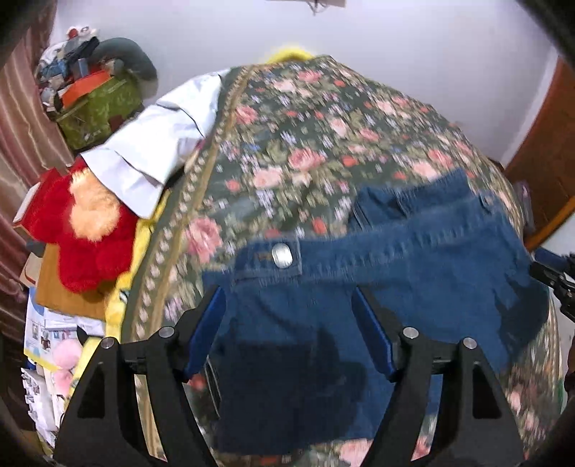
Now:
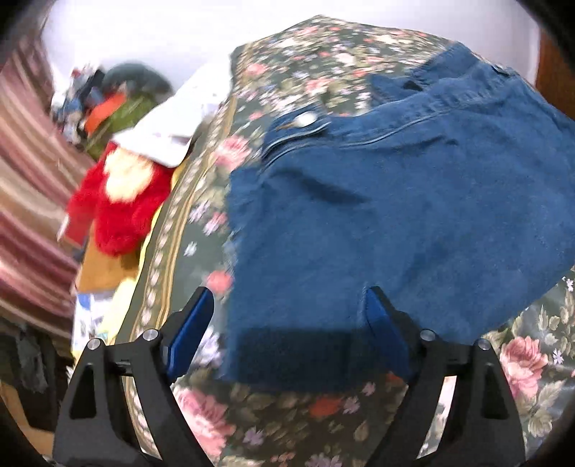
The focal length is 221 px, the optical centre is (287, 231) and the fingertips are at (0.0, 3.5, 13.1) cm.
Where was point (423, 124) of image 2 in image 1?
[388, 266]
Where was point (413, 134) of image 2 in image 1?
[375, 276]
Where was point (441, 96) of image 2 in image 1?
[416, 232]
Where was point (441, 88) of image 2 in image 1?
[420, 223]
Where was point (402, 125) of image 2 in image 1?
[368, 263]
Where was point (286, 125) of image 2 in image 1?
[260, 256]
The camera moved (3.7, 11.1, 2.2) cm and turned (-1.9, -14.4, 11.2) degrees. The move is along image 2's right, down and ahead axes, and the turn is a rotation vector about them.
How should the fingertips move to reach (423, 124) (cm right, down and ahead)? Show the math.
In image 1: (388, 266)
Lens distortion: too large to triangulate
Depth ≈ 16.5 cm
Right of the camera ≈ 13.1 cm
Down from the camera ≈ -10.4 cm
Offset = (right, down, depth) - fingertips = (13.1, -10.4, 16.5) - (0.0, 3.5, 13.1) = (13.1, -13.9, 3.4) cm
Would the fingertips close on that exact spot? no
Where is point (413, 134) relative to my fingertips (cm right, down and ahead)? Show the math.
In image 1: (375, 276)
Lens distortion: too large to triangulate
Depth ≈ 16.7 cm
Right of the camera ≈ 11.7 cm
Down from the camera ≈ -9.0 cm
Offset = (right, down, depth) - fingertips = (11.7, -9.0, 16.7) - (0.0, 3.5, 13.1) = (11.7, -12.5, 3.6) cm
Would the fingertips close on that exact spot? no
